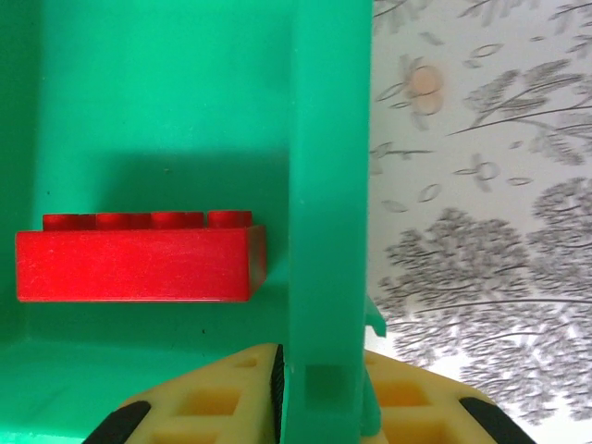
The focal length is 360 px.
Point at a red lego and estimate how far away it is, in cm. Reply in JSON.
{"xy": [107, 256], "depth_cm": 9.4}
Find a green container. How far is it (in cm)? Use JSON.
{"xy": [142, 105], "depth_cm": 12.5}
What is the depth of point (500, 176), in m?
0.119
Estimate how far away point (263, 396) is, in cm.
6.4
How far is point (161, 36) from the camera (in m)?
0.124
